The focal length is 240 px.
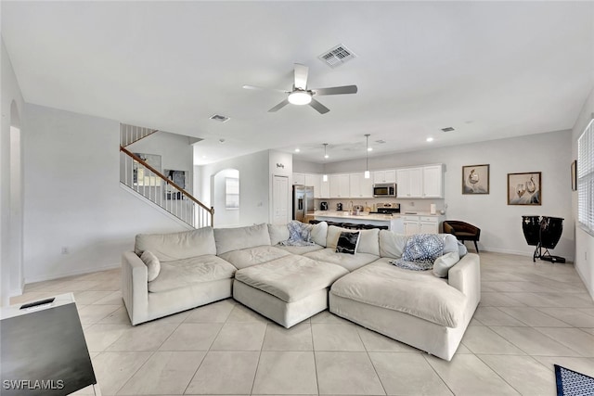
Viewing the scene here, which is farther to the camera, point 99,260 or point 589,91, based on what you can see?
point 99,260

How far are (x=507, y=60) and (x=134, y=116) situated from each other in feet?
17.5

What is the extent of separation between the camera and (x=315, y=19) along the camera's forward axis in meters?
1.95

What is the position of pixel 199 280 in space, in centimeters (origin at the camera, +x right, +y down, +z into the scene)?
(-116, 98, 290)

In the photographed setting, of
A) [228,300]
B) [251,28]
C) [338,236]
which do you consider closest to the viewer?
[251,28]

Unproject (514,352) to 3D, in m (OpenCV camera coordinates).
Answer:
(1.88, 1.34, 2.11)

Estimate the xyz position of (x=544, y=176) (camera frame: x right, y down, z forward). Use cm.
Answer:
(541, -47, 536)

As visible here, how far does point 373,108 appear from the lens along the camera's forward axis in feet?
12.7

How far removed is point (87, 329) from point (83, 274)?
2.30 metres

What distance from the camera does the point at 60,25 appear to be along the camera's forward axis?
81.7 inches

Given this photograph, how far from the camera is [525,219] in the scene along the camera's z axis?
5.10 meters

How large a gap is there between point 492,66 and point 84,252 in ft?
21.3

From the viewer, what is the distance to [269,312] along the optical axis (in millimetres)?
2625

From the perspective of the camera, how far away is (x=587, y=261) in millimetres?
3609

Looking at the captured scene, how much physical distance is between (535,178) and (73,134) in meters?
9.25

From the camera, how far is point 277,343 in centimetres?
225

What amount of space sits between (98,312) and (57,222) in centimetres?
228

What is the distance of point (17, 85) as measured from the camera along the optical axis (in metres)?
3.09

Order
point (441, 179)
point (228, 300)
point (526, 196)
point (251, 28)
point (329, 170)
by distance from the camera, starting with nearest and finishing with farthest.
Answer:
point (251, 28) < point (228, 300) < point (526, 196) < point (441, 179) < point (329, 170)

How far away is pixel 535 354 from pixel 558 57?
2.86m

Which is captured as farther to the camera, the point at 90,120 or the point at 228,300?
the point at 90,120

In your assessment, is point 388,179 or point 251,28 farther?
point 388,179

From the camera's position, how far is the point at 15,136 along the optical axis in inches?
136
